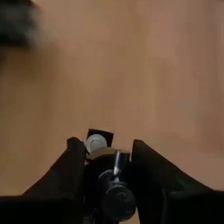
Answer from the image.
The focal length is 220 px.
Question: Tell me the distance between the camera and point <220, 19>.
(a) 44.7 cm (b) 71.9 cm (c) 115.8 cm
Answer: (a) 44.7 cm

Question: Find out if the round knob @ <118, 193> is farther than 4.2 cm from the camera
(a) No (b) Yes
Answer: (b) Yes

Question: What's the depth of point <73, 24> in this frame?
(a) 25.5 cm (b) 192.6 cm (c) 98.1 cm (d) 50.0 cm
Answer: (d) 50.0 cm

